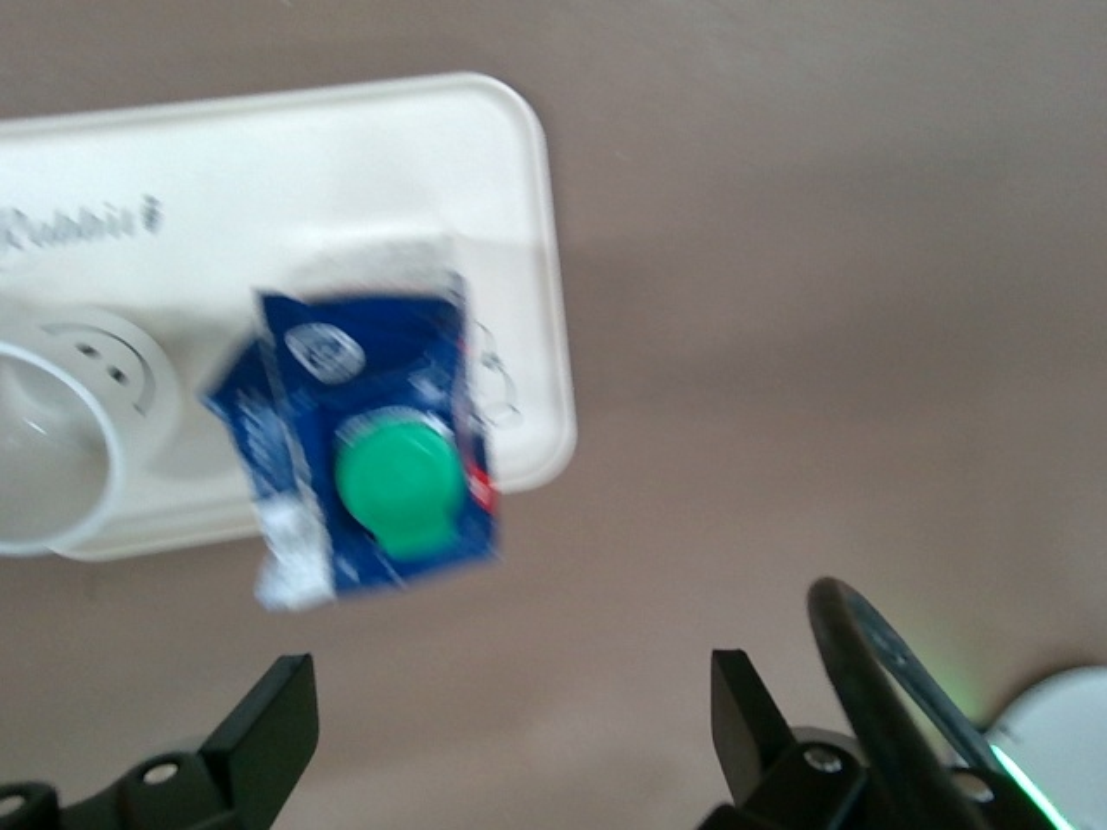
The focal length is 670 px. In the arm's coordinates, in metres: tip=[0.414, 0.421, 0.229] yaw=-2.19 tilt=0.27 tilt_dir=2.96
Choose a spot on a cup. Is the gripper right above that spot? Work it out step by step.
Cup: pixel (90, 389)
Going straight down, the gripper lands at: (486, 382)
Error right in the picture ≈ -0.163 m
Error up in the picture ≈ 0.031 m
Picture right, in the arm's axes = (cos(yaw), sin(yaw)) = (cos(-2.19), sin(-2.19)) = (-0.580, -0.814)
Picture up, in the arm's axes = (-sin(yaw), cos(yaw)) = (0.814, -0.580)
Move = error right * picture right + error up * picture up = -0.163 * (-0.580, -0.814) + 0.031 * (0.814, -0.580) = (0.120, 0.115) m
New position = tip + move = (0.414, 0.421) + (0.120, 0.115) = (0.534, 0.536) m
Length of the move = sqrt(0.120^2 + 0.115^2) = 0.166 m
Lined up (within 0.02 m)? 0.166 >= 0.02, so no
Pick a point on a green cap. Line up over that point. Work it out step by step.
Green cap: pixel (398, 474)
Going straight down, the gripper lands at: (486, 382)
Error right in the picture ≈ -0.028 m
Error up in the picture ≈ 0.037 m (as if seen from straight overhead; perspective puts the point's pixel below the landing spot)
Picture right, in the arm's axes = (cos(yaw), sin(yaw)) = (cos(-2.19), sin(-2.19)) = (-0.580, -0.814)
Picture up, in the arm's axes = (-sin(yaw), cos(yaw)) = (0.814, -0.580)
Move = error right * picture right + error up * picture up = -0.028 * (-0.580, -0.814) + 0.037 * (0.814, -0.580) = (0.046, 0.001) m
New position = tip + move = (0.414, 0.421) + (0.046, 0.001) = (0.460, 0.422) m
Length of the move = sqrt(0.046^2 + 0.001^2) = 0.046 m
Lined up before the move (within 0.02 m)? 0.046 >= 0.02, so no
